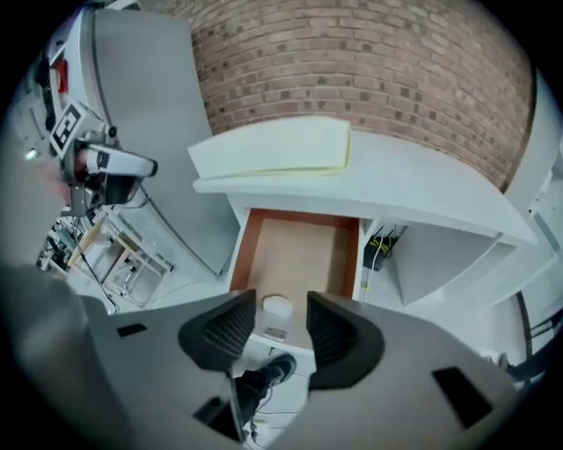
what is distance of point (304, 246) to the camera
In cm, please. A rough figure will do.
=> 39 centimetres.
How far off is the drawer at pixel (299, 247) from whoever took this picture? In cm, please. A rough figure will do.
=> 39 centimetres.
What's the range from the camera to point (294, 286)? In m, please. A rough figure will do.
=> 0.36 metres.
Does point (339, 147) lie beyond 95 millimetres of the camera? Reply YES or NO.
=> YES.
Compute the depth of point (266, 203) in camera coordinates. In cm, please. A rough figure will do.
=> 27 centimetres.
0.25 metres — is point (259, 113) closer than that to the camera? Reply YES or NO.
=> NO.
